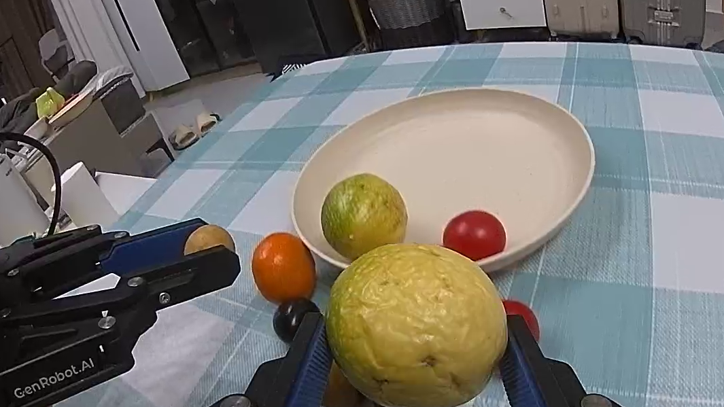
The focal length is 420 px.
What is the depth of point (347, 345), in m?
0.098
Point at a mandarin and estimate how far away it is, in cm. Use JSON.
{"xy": [284, 268], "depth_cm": 21.5}
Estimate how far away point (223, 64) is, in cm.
237.4
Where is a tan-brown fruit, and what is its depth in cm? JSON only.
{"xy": [208, 240], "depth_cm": 17.5}
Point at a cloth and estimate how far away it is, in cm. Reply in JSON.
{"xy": [701, 230], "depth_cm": 20.0}
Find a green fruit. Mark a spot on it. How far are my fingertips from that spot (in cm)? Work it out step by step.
Where the fingertips would meet: at (418, 339), depth ~ 12.9 cm
Green fruit: at (364, 217), depth ~ 20.8 cm
Forward = object depth - fingertip depth = 20.8 - 12.9 = 7.9 cm
Right of the fingertips ~ -2.6 cm
Down from the fingertips ~ -4.0 cm
Straight-line distance = sqrt(forward**2 + right**2 + down**2) = sqrt(7.9**2 + (-2.6)**2 + (-4.0)**2) = 9.2 cm
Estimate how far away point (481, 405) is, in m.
0.167
